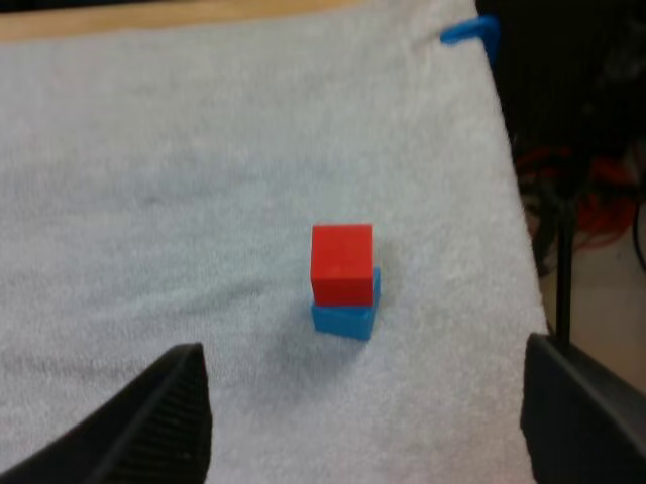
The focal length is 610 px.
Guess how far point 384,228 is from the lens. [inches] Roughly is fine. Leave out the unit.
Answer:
19
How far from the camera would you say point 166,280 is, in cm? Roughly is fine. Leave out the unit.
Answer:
47
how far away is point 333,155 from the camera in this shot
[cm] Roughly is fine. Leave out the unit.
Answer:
52
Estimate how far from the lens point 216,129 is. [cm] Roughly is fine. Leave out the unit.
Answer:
54
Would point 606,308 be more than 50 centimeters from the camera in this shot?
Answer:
yes
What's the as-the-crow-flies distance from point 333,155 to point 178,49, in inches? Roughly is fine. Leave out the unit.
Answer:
8
